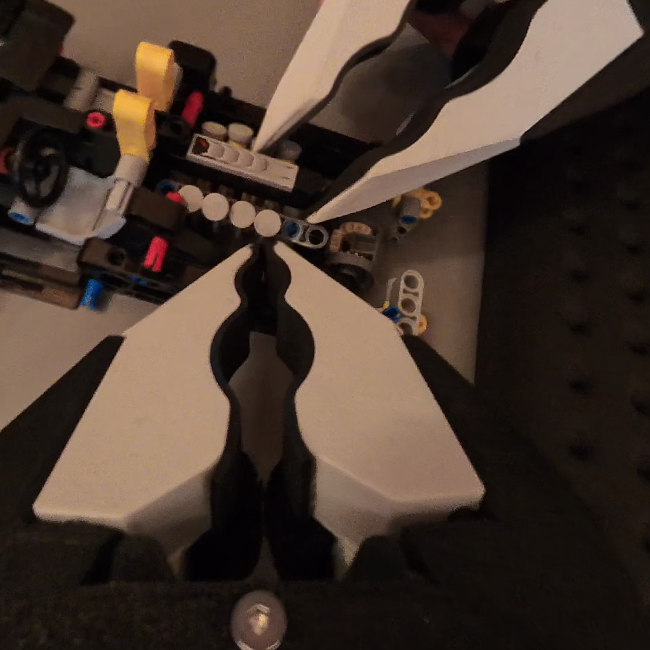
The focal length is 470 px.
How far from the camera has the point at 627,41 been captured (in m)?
0.133

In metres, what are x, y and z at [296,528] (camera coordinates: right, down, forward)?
(-0.010, 0.061, 0.148)

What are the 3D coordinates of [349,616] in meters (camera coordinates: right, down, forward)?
(0.002, 0.031, 0.053)

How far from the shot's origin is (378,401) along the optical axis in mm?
84

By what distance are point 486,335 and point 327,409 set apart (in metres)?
0.118

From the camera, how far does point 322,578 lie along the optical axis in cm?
14.6

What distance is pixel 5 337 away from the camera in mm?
139

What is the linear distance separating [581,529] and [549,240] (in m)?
0.145

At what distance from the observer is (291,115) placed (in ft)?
0.423

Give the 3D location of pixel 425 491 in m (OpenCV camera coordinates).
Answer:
(0.014, 0.023, 0.071)

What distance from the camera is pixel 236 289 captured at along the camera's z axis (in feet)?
0.358

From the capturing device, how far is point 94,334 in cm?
14.7

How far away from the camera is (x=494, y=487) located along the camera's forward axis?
0.073m

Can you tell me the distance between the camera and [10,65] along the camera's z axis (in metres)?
0.119

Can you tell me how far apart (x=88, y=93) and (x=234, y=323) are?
0.303 feet
